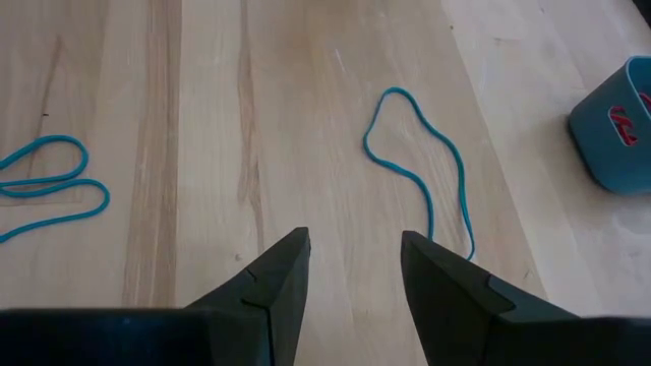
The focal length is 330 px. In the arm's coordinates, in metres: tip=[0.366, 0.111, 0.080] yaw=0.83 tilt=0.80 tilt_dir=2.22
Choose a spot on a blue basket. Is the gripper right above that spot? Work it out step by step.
Blue basket: at (608, 117)
Where the gripper would land: (317, 281)
Error right in the picture ≈ 0.227 m
Error up in the picture ≈ 0.127 m
Picture right, in the arm's axes = (cos(yaw), sin(yaw)) = (cos(0.83), sin(0.83)) = (0.675, 0.738)
Picture up, in the arm's axes = (-sin(yaw), cos(yaw)) = (-0.738, 0.675)
Move = error right × picture right + error up × picture up = 0.227 × (0.675, 0.738) + 0.127 × (-0.738, 0.675) = (0.059, 0.253) m
Target = tip + move = (0.366, 0.111) + (0.059, 0.253) = (0.425, 0.364) m
Distance to move = √(0.059² + 0.253²) = 0.260 m
Lined up (within 0.02 m)? 0.260 ≥ 0.02, so no
